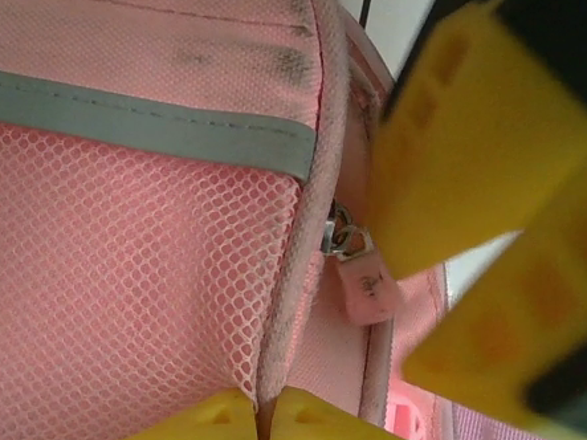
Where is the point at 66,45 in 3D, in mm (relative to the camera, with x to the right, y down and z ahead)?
(-44, -34, 99)

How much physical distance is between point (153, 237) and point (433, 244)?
0.219 ft

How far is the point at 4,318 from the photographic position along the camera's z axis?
9.3cm

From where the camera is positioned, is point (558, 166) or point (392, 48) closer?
point (558, 166)

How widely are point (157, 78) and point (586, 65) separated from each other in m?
0.080

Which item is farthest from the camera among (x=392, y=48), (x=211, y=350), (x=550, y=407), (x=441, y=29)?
(x=392, y=48)

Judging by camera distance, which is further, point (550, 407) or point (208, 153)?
point (208, 153)

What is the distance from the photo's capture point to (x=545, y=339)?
0.243 ft

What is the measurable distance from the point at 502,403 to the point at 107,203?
0.074m

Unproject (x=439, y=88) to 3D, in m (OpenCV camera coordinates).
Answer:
(0.030, -0.027, 0.110)

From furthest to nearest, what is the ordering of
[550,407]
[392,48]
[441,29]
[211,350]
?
1. [392,48]
2. [441,29]
3. [211,350]
4. [550,407]

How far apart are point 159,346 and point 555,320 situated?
0.064 m

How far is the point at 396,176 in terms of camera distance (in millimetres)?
121

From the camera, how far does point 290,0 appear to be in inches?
3.87

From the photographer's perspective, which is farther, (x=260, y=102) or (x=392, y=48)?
(x=392, y=48)

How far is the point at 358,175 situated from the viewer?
138 millimetres

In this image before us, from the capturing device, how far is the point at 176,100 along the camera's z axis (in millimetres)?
96

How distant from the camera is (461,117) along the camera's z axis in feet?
0.349

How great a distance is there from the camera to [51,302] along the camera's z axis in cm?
9.4

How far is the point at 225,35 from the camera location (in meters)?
0.099

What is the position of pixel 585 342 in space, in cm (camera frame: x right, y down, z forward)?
(3.6, 1.5, 6.8)

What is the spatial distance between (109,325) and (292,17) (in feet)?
0.218

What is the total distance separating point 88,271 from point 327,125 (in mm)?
52
